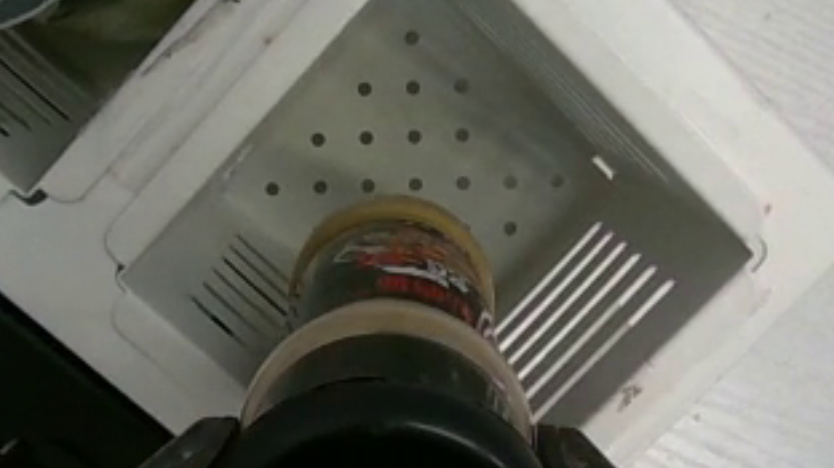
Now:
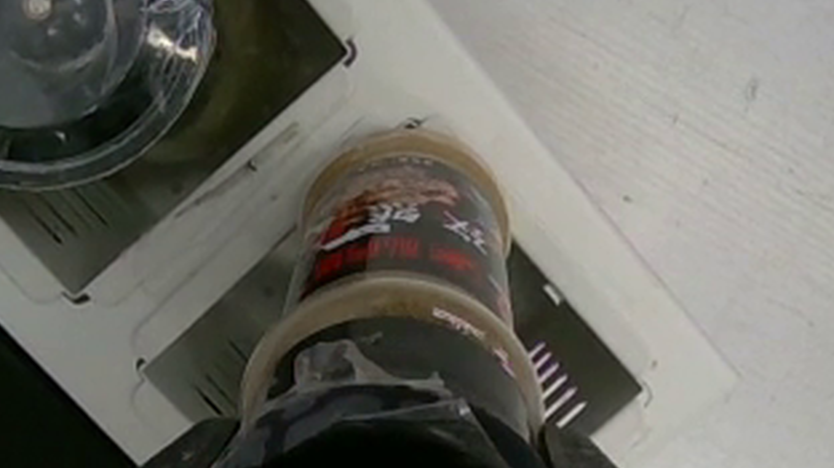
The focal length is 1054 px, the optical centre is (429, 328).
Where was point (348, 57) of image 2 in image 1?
out of view
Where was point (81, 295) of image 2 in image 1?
[35, 192]
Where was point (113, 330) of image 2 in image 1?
[80, 232]
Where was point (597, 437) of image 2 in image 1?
[702, 309]
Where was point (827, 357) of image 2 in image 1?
out of view
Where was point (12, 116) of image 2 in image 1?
out of view
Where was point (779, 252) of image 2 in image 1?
out of view
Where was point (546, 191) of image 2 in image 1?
out of view
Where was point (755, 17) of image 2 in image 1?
out of view
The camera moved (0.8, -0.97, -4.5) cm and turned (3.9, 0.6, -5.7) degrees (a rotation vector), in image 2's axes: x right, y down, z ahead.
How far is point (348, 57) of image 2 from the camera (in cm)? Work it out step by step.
Match in image 1: out of view, so can't triangulate
Depth ≈ 20.3 cm
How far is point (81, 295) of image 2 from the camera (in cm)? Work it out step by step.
Match in image 1: (35, 192)
Lens distortion: small
Without the rotation = (35, 192) rotated by (-3.9, -0.6, 5.7) degrees = (37, 225)
Shift in y = 225 − 295 = -70 px
Pixels from centre = 225 − 328 = -103 px
Depth = (focal length × move down − pixels from centre × move ahead) ÷ shift = (1054 × (-0.97) − (-103) × (-4.5)) ÷ (-70) = (-1022.38 − 463.5) ÷ (-70) = -1485.88 ÷ (-70) = 21.2 cm
